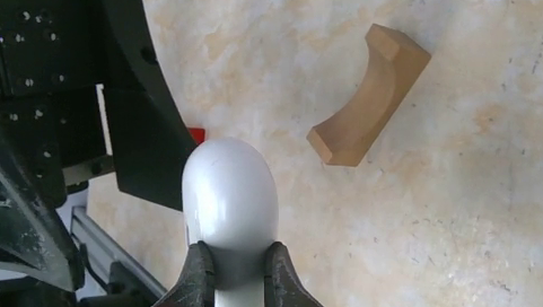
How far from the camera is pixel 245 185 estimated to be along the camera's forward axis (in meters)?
0.134

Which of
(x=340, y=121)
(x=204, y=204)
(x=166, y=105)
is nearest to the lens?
(x=204, y=204)

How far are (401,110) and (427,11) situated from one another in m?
0.051

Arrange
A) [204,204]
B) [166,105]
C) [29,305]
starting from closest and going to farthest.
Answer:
[204,204] → [166,105] → [29,305]

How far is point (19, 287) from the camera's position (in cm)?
43.6

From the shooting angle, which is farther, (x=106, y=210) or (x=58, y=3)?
(x=106, y=210)

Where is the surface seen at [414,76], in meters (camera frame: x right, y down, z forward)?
(0.074, -0.039, 0.257)

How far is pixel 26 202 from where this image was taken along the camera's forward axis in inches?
5.68

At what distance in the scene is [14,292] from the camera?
430 mm

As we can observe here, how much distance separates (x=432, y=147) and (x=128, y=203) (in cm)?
42.2

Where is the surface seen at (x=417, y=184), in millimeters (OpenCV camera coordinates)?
(76, 16, 256)

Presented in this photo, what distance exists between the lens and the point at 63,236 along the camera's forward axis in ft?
0.468

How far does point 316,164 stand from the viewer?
0.318 metres

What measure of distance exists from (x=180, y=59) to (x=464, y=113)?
31.5cm

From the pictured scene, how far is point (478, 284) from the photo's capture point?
225 millimetres

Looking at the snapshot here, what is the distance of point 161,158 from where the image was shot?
0.664ft

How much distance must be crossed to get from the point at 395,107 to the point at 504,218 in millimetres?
82

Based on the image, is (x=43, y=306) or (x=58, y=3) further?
(x=43, y=306)

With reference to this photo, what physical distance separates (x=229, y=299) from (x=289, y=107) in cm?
25.3

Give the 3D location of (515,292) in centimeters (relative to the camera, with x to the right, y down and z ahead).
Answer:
(10.7, 6.1, 21.1)

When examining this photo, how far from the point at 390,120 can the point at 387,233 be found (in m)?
0.062

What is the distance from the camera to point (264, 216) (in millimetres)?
135

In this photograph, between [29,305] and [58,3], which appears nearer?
[58,3]
